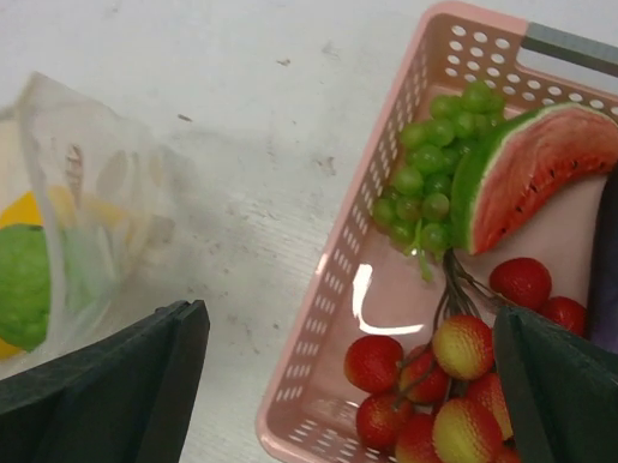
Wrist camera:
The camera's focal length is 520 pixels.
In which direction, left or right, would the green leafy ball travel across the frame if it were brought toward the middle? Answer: right
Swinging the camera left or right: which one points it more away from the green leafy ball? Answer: right
